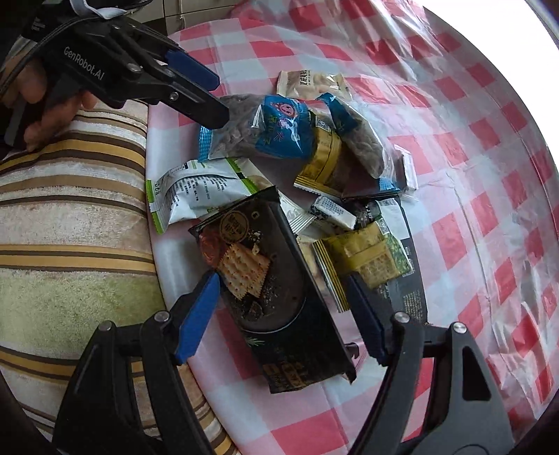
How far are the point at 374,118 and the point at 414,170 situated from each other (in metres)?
0.08

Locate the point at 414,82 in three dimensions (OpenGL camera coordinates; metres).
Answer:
(0.245, 0.250, -0.286)

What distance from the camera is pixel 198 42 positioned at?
0.24m

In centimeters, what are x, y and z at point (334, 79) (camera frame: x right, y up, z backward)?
(6.1, 16.4, -21.5)

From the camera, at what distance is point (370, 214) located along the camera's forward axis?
162 millimetres

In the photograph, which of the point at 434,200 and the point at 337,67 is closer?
the point at 434,200

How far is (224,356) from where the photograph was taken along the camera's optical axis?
122mm

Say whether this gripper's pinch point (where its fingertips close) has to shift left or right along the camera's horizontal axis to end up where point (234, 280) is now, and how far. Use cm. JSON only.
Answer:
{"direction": "left", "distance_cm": 2.7}

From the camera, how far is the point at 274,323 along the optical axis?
0.342 ft

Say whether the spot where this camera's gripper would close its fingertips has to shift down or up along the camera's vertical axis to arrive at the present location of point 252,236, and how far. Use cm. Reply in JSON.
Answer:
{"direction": "up", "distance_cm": 2.7}

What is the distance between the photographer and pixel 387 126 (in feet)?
0.74

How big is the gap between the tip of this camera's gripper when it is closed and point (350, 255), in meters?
0.04

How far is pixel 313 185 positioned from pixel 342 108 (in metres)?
0.07

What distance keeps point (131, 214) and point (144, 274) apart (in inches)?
1.73

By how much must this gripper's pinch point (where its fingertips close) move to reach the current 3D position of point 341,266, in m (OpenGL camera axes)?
(0.037, 0.005, -0.006)

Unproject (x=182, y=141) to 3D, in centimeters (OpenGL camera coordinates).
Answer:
(-9.2, 7.0, -17.3)

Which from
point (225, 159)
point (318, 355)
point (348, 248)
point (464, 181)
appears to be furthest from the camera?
point (464, 181)

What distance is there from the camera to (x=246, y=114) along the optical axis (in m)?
0.15

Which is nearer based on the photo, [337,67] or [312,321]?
[312,321]

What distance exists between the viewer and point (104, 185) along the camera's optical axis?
111mm

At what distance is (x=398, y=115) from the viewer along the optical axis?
0.24m

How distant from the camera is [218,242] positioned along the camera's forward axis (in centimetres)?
11.7

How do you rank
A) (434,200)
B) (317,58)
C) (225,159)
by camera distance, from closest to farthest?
(225,159), (434,200), (317,58)

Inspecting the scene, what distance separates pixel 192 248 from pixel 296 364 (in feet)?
0.34

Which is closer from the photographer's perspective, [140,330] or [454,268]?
[140,330]

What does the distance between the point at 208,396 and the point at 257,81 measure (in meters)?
0.31

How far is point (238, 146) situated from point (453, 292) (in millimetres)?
258
